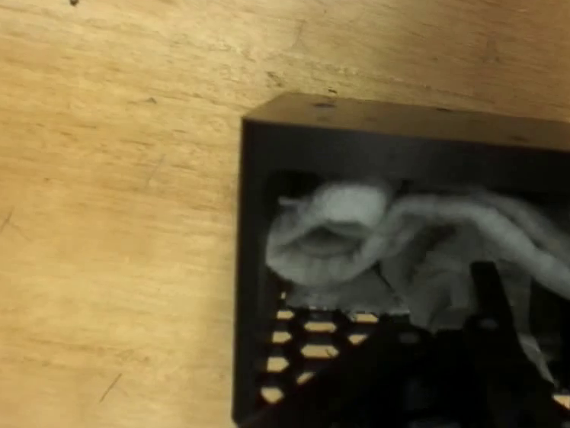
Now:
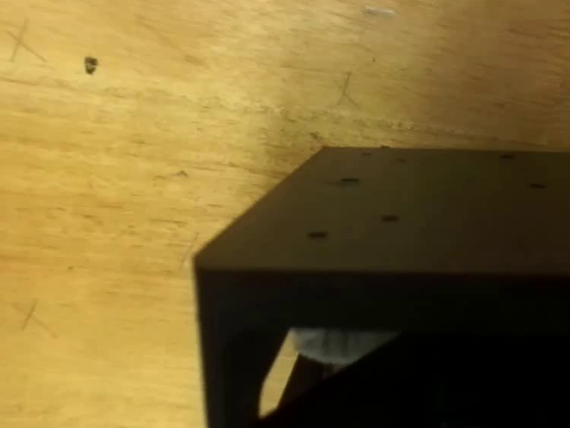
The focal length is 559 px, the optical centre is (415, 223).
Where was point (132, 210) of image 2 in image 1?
[105, 130]
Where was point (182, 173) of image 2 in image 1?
[152, 100]
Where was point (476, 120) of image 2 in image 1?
[413, 71]
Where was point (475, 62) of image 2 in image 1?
[413, 19]
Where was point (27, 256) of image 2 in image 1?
[8, 166]
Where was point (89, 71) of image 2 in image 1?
[73, 3]
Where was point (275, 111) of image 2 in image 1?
[237, 50]
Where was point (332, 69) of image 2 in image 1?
[288, 16]
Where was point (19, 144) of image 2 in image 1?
[6, 64]
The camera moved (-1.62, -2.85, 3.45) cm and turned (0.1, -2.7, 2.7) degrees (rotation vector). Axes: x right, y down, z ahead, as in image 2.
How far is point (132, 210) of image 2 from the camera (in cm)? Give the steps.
Same point in image 1: (105, 130)
Lens distortion: small
With the camera's turn undone = (105, 130) rotated by (-0.1, 2.7, -2.7) degrees = (135, 147)
Disparity in y = 147 − 210 = -63 px
Pixels from centre = 147 − 223 = -76 px
Depth = (focal length × move down − pixels from centre × move ahead) / disparity = (559 × (-2.85) − (-76) × 3.45) / (-63) = (-1593.15 − (-262.2)) / (-63) = -1330.95 / (-63) = 21.1 cm
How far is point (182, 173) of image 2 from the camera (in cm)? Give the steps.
Same point in image 1: (152, 100)
Lens distortion: small
With the camera's turn undone = (152, 100) rotated by (-0.1, 2.7, -2.7) degrees = (178, 115)
Disparity in y = 115 − 173 = -58 px
Pixels from centre = 115 − 223 = -108 px
Depth = (focal length × move down − pixels from centre × move ahead) / disparity = (559 × (-2.85) − (-108) × 3.45) / (-58) = (-1593.15 − (-372.6)) / (-58) = -1220.55 / (-58) = 21.0 cm
